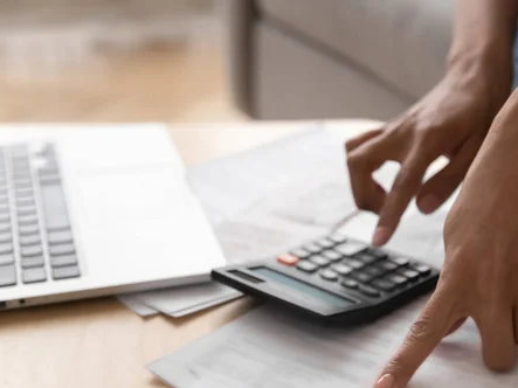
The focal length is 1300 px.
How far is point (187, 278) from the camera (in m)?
0.834
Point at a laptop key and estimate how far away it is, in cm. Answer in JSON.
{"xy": [54, 207], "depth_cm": 90.1}
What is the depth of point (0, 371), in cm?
75.2
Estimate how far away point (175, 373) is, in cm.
75.0
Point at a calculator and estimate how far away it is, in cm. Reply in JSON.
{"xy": [335, 281], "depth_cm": 81.4}
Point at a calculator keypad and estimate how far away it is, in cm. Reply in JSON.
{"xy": [354, 265], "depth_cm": 83.0}
